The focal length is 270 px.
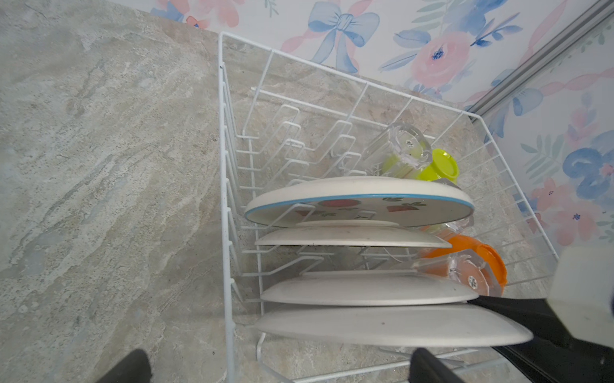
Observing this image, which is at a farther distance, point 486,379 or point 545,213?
point 545,213

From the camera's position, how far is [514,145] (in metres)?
0.77

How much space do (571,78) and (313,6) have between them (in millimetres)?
610

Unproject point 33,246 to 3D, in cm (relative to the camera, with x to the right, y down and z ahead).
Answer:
(-24.7, 4.6, 21.5)

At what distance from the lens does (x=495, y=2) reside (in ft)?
1.93

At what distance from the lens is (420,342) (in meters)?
0.14

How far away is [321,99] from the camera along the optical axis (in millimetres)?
522

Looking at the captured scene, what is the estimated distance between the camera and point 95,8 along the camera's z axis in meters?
0.38

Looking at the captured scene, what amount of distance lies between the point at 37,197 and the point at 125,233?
8.5cm

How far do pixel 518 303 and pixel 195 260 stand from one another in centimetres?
27.9

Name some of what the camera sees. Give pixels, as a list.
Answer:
- dish rack (227, 212)

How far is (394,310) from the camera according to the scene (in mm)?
165

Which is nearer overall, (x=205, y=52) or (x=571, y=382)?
(x=571, y=382)

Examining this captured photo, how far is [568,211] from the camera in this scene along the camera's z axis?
661 mm

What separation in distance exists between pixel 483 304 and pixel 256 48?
49.4 cm

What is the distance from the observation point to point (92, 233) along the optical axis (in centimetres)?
24.2

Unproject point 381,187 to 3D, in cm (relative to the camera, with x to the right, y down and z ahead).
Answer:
(4.4, -0.1, 16.7)
